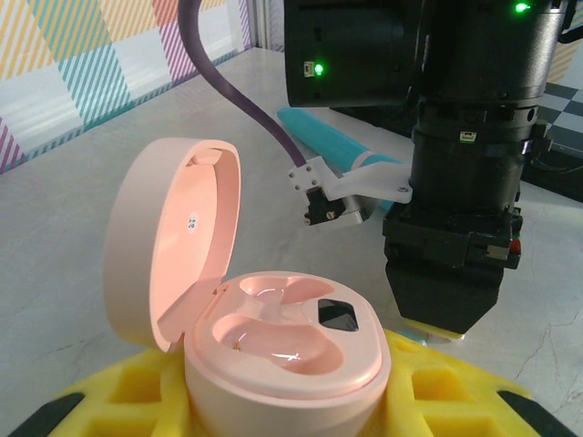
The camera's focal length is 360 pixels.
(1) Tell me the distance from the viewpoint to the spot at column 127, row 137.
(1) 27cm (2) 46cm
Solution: (2)
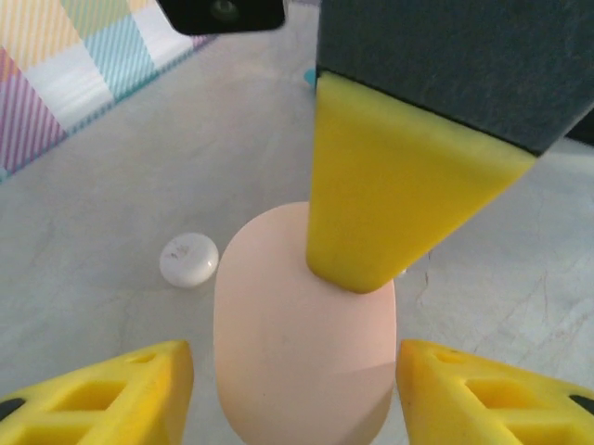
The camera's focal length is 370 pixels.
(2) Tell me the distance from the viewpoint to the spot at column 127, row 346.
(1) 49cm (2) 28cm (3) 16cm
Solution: (2)
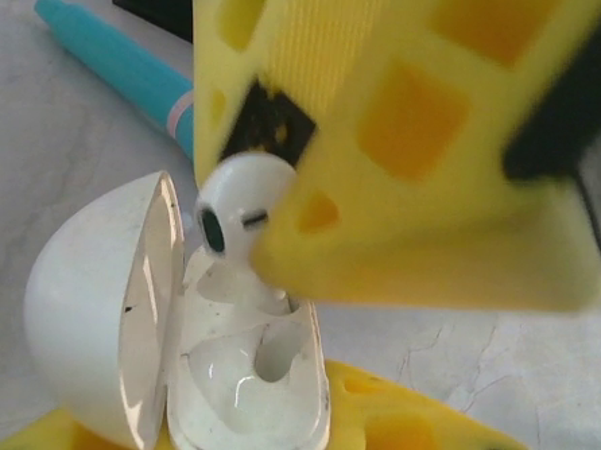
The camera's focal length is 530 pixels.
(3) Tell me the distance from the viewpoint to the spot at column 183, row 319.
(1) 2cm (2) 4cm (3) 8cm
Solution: (3)
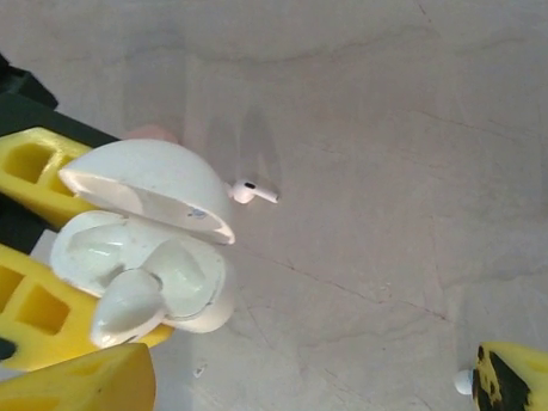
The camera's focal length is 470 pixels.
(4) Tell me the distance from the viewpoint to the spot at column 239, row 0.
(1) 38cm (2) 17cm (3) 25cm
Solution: (1)
